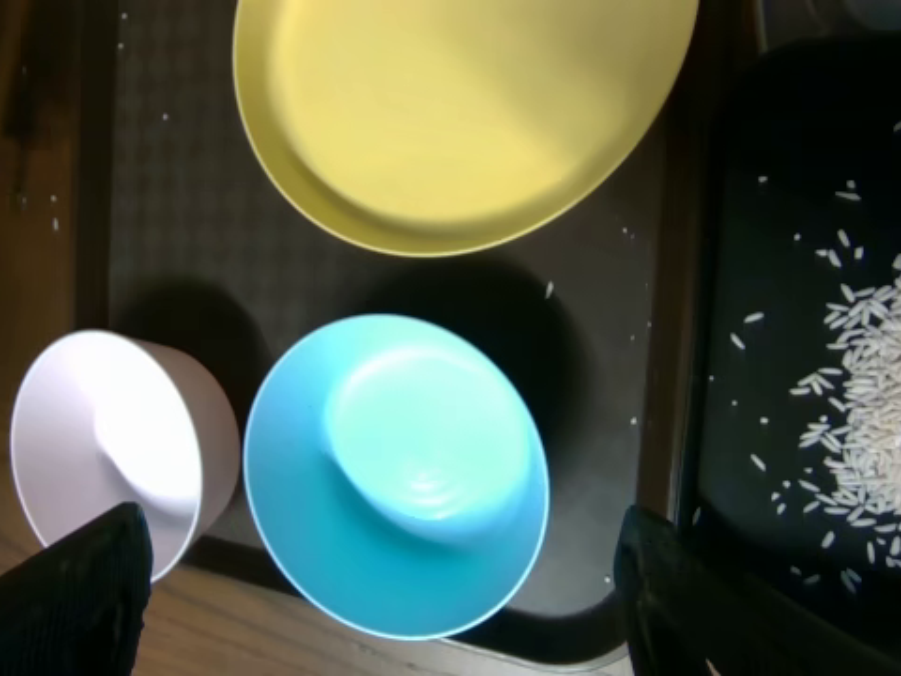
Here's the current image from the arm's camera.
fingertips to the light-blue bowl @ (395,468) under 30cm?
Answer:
Yes
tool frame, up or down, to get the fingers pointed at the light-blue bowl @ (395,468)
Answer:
To aim directly at the light-blue bowl @ (395,468), the end effector must shift, in its own frame, down.
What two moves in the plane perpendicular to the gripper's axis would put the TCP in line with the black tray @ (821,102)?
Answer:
To line the gripper up with the black tray @ (821,102) in its own frame, it should move 15.2cm right and 5.8cm up.
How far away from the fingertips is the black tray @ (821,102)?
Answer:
Measured at the fingertips, my distance to the black tray @ (821,102) is 22.2cm.
